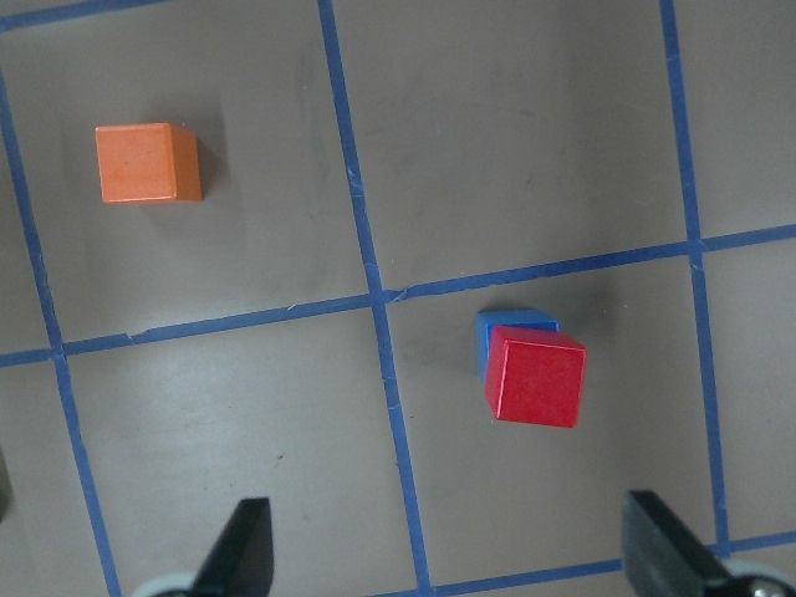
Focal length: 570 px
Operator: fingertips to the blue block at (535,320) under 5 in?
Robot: no
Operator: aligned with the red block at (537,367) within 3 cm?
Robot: no
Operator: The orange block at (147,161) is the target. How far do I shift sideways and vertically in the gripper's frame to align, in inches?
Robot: left: 6.9 in; up: 5.0 in
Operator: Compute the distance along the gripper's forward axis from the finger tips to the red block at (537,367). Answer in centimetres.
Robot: 17.8 cm
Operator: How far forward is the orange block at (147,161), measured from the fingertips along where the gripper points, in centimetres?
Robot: 22.4 cm
